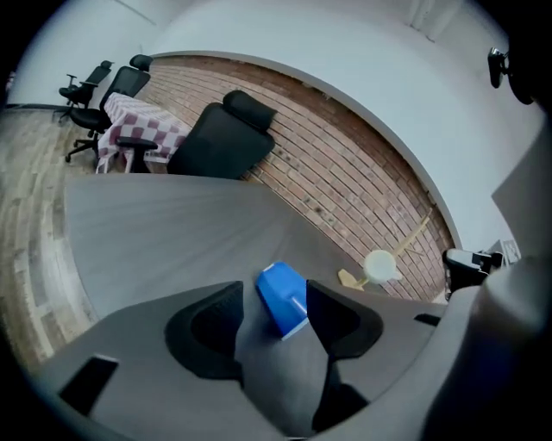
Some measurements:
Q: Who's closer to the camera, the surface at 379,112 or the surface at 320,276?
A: The surface at 320,276
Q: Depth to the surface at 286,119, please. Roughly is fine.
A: 27 inches
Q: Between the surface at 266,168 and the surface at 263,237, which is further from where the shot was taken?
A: The surface at 266,168
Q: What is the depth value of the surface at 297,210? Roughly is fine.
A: 31 inches
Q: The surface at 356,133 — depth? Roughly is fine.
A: 24 inches
